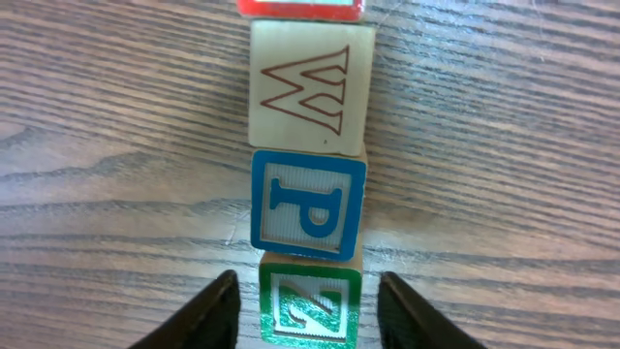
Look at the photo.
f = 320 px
My camera shows the whitish block at [311, 64]; should I move up or down in this frame to point straight at it?
A. down B. up
Answer:
B. up
